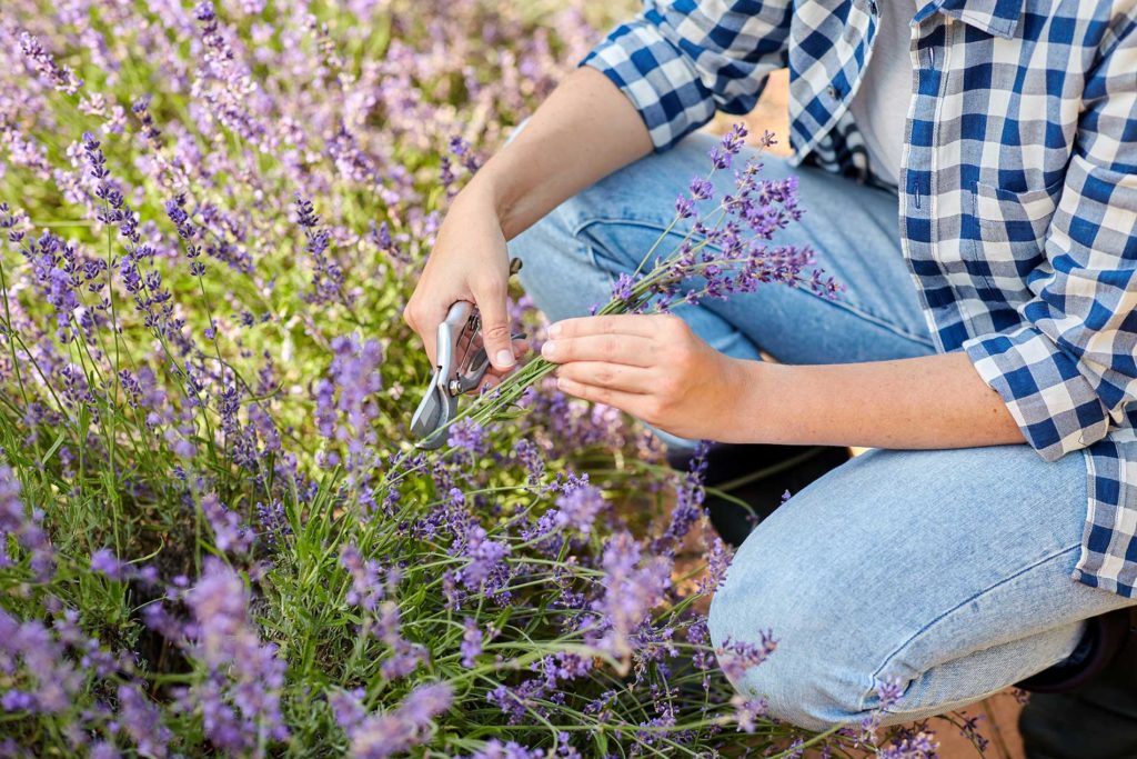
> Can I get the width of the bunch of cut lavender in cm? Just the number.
8.3
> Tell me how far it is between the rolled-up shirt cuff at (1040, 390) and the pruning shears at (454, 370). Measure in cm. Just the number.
43.1
